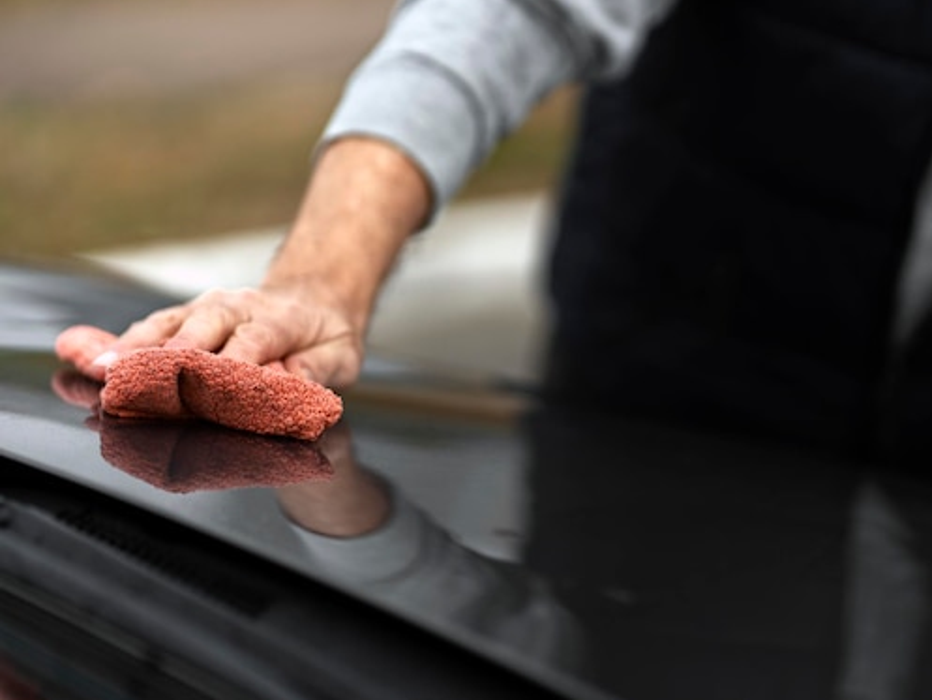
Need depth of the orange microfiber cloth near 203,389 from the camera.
I'd estimate 1.206 m.
